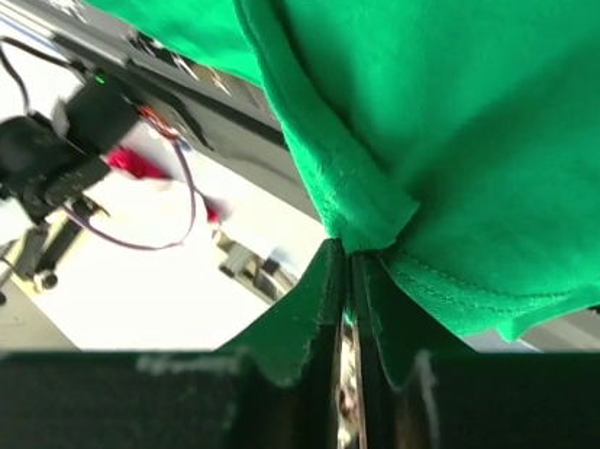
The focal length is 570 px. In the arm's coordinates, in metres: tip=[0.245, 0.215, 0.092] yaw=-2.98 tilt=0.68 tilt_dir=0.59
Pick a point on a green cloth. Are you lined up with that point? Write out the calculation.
Green cloth: pixel (523, 36)
Where the gripper would land if it went straight down: (378, 207)
Error right in the picture ≈ 0.007 m
Error up in the picture ≈ 0.021 m
Picture right, in the arm's axes = (cos(yaw), sin(yaw)) = (cos(-2.98), sin(-2.98)) = (-0.987, -0.161)
Picture up, in the arm's axes = (-sin(yaw), cos(yaw)) = (0.161, -0.987)
Move = error right × picture right + error up × picture up = 0.007 × (-0.987, -0.161) + 0.021 × (0.161, -0.987) = (-0.004, -0.022) m
Goal = tip + move = (0.245, 0.215) + (-0.004, -0.022) = (0.241, 0.193) m
Distance to move = √((-0.004)² + (-0.022)²) = 0.022 m
Lined up (within 0.02 m)? 0.022 ≥ 0.02, so no
